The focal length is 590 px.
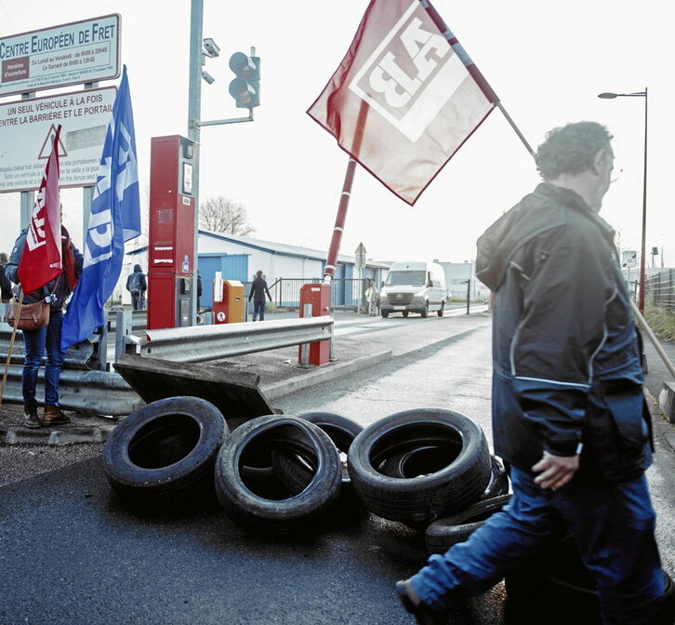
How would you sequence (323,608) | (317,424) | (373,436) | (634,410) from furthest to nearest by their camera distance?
(317,424), (373,436), (323,608), (634,410)

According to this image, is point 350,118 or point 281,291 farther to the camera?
point 281,291

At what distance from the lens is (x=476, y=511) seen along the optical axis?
111 inches

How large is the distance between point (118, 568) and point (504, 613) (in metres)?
1.76

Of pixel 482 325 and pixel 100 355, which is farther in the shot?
pixel 482 325

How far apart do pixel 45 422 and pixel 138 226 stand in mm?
2635

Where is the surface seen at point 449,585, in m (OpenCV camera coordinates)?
(0.39, 0.94, 2.03)

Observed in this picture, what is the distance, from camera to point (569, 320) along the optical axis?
5.82ft

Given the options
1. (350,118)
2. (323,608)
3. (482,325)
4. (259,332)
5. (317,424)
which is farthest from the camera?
(482,325)

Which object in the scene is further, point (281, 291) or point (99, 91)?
point (281, 291)

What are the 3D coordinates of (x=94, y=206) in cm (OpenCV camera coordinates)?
(-260, -114, 632)

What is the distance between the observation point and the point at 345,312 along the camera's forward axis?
34.0 meters

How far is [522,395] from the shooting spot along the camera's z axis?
181cm

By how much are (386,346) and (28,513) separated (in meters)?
9.70

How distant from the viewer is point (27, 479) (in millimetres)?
4004

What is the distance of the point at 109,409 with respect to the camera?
5.38 metres

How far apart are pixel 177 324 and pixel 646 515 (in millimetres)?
6270

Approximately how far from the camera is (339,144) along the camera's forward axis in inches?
228

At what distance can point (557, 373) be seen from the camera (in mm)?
1751

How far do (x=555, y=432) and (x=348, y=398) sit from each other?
552 cm

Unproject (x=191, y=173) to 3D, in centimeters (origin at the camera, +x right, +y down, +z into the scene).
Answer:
(-189, -179, 761)

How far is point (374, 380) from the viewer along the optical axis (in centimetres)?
868

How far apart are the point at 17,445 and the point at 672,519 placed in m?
4.76
